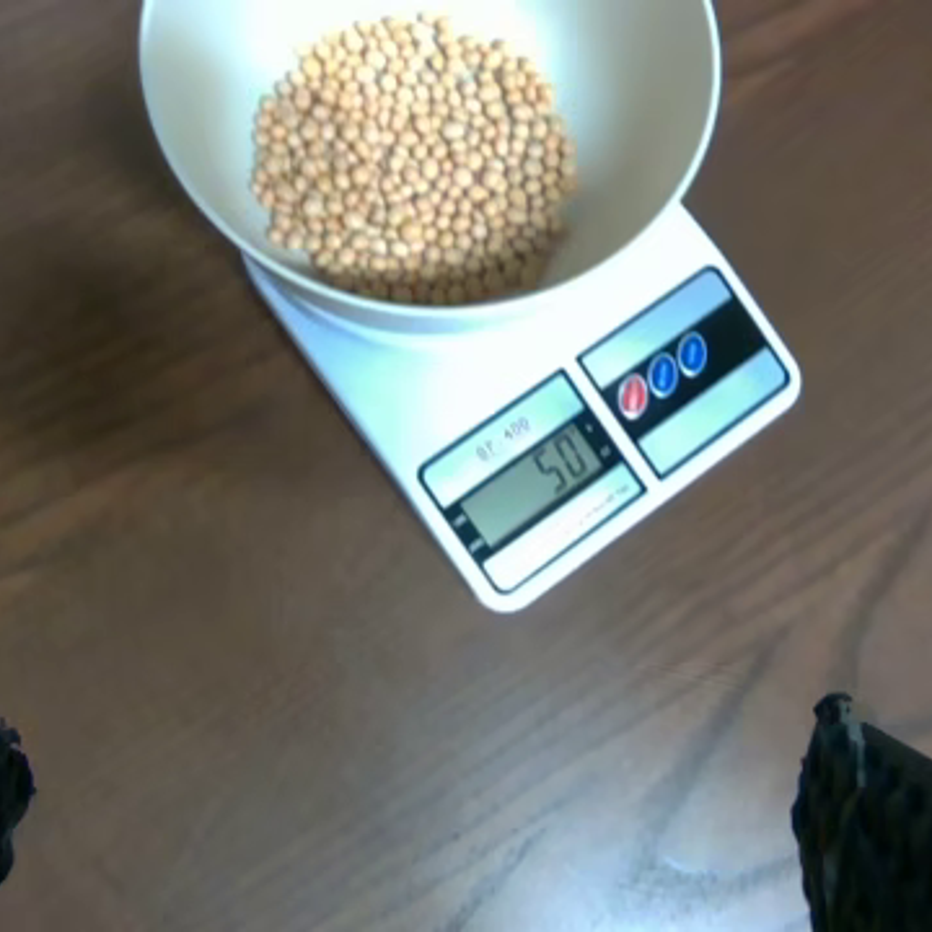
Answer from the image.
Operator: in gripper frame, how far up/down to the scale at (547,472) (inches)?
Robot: down: 2.5 in
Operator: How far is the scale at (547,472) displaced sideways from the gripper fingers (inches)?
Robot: right: 1.8 in
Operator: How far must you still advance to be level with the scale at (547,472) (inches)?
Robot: 7.9 in
